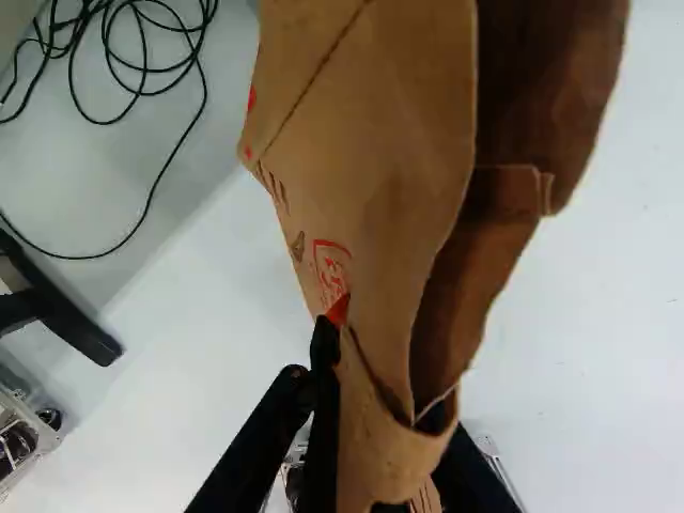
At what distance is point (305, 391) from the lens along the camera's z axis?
0.124 m

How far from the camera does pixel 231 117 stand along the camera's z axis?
53.5cm

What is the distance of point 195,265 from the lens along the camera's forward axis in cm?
61.6

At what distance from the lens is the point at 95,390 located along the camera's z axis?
718 millimetres

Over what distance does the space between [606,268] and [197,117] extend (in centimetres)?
97.1

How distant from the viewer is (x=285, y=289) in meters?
0.622

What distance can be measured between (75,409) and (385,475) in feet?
3.691

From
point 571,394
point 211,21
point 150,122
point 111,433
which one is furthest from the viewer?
point 111,433

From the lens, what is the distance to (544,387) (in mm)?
660

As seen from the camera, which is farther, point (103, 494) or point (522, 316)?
point (103, 494)

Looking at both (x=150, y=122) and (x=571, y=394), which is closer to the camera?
(x=150, y=122)

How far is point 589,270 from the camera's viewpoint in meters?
0.582

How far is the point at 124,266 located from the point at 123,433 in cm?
53.4

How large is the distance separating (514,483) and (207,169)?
119.2cm

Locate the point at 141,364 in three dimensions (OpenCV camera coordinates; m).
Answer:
(-0.571, 0.267, 0.690)

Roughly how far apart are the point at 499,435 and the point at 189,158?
3.449 feet

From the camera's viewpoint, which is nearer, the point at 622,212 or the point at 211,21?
the point at 211,21

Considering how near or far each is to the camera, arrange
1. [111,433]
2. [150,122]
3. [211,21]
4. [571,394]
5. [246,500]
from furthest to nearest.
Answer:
[111,433]
[571,394]
[150,122]
[211,21]
[246,500]

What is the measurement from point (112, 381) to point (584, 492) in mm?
1438

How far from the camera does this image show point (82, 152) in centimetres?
56.3

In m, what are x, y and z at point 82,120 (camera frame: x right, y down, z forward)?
(-0.594, -0.326, 0.545)

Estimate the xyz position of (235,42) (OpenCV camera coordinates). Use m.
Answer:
(-0.230, -0.449, 0.500)

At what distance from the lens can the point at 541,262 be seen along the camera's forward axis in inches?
22.89
